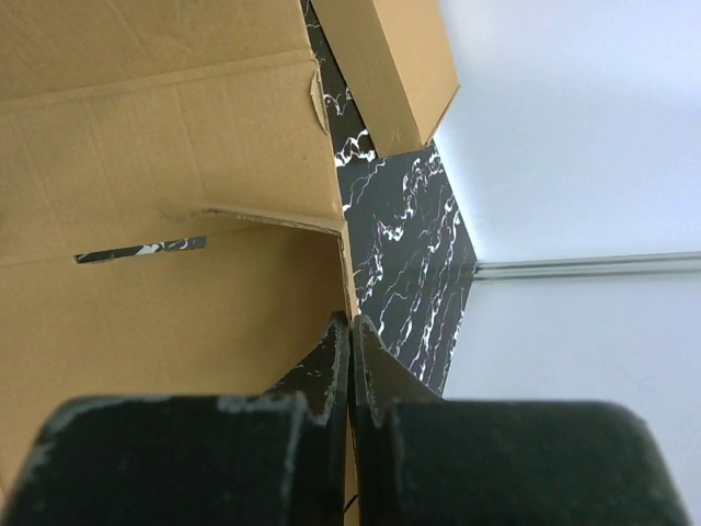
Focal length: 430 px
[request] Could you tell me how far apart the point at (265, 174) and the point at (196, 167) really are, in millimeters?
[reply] 26 millimeters
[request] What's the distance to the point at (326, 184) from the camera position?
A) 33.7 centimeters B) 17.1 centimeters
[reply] B)
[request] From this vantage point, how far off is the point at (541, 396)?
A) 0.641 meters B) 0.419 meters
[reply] A)
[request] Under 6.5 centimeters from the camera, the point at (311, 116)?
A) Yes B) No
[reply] B)
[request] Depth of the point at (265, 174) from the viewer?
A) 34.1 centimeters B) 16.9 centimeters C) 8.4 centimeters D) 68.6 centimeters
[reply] B)
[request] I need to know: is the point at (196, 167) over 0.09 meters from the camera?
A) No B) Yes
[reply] B)
